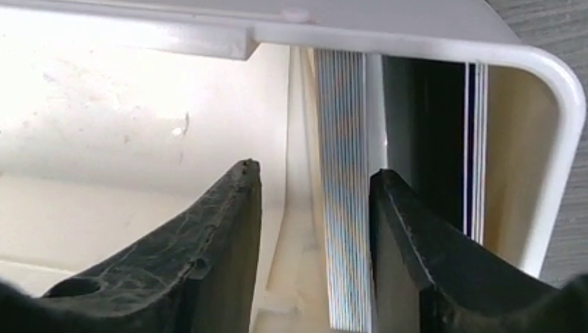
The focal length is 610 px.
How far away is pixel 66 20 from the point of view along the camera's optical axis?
11.9 centimetres

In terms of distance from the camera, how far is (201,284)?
0.078m

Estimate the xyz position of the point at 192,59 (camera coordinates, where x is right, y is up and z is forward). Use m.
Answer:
(-0.033, 0.035, 0.195)

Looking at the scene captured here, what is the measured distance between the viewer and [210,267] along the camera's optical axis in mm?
85

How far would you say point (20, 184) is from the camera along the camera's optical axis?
0.227 meters

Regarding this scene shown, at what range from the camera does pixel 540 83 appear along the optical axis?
0.385 feet

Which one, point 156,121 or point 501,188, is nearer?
point 501,188

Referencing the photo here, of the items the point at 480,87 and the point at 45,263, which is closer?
the point at 480,87

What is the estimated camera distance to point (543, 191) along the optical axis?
0.126 m

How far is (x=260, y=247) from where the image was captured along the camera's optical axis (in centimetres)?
19.4

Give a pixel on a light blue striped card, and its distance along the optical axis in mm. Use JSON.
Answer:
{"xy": [342, 176], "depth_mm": 149}

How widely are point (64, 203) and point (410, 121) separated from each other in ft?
0.433

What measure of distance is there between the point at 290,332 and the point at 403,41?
0.092 m

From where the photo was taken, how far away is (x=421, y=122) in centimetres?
14.7

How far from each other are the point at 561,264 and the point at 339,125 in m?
0.120

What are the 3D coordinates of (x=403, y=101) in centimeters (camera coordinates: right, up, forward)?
(2.7, 1.6, 14.6)

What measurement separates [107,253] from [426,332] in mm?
155

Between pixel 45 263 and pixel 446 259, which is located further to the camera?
pixel 45 263
